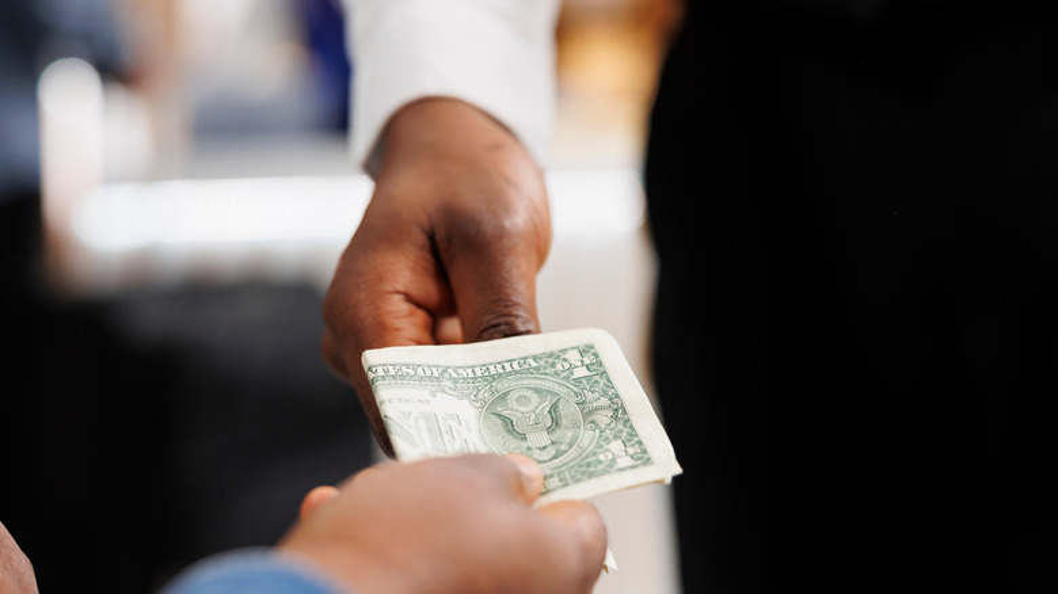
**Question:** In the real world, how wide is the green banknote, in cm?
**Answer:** 5.4cm

